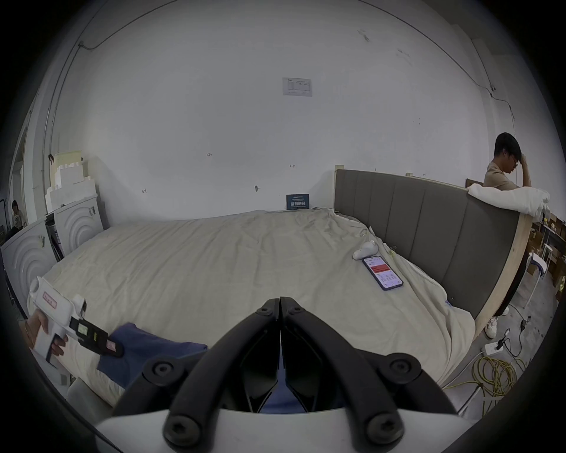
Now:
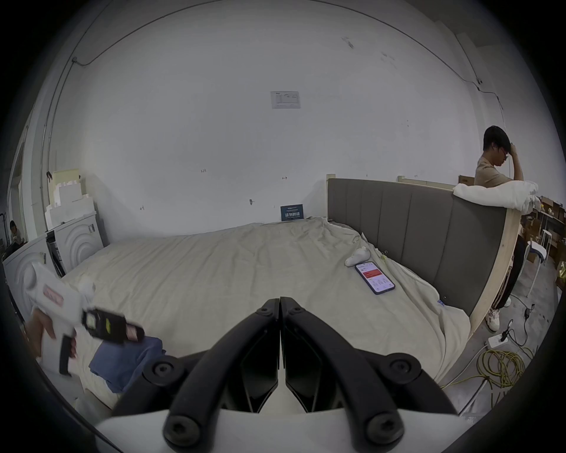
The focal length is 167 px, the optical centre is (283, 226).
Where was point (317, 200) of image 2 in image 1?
[324, 190]
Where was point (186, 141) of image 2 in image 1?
[193, 124]
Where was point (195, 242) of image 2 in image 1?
[197, 227]
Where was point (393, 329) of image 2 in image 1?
[401, 327]
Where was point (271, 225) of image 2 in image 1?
[275, 213]
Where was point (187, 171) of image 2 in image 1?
[192, 154]
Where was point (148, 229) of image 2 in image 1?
[149, 212]
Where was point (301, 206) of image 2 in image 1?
[307, 196]
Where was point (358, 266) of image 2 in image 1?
[366, 260]
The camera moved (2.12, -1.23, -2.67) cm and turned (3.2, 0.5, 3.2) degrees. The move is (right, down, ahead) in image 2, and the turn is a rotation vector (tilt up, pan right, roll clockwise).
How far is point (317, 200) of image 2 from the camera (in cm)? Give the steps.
Same point in image 1: (324, 190)
Lens distortion: small
Corrected for the turn = (324, 190) rotated by (-3.2, -0.5, -3.2) degrees = (320, 198)
Parallax in x = 320 - 317 = 3 px, too small to triangulate
Depth: about 131.6 cm
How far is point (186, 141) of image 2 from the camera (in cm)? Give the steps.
Same point in image 1: (193, 124)
Lens distortion: too large to triangulate
Depth: about 103.8 cm
